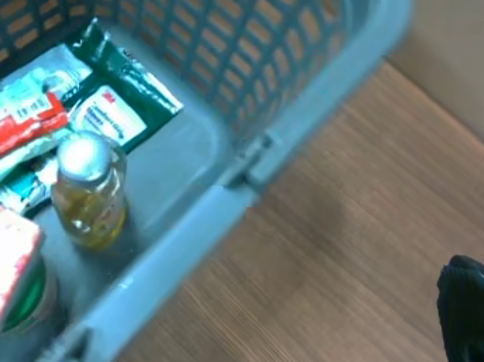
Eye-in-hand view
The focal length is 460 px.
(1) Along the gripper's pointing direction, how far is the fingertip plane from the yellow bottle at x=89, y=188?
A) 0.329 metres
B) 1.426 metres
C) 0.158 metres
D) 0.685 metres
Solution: C)
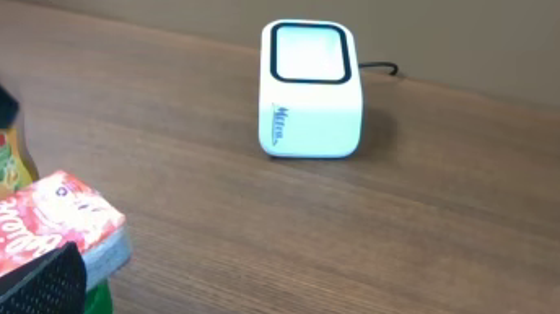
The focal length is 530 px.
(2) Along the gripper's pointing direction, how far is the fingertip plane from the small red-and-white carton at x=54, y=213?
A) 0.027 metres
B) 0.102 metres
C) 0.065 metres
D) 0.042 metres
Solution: B)
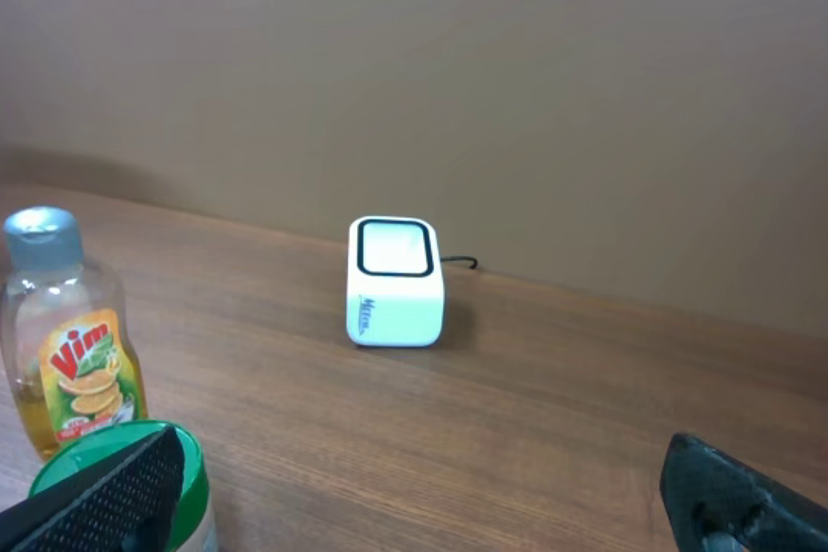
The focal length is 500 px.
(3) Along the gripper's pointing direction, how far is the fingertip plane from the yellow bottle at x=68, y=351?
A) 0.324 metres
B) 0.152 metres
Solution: B)
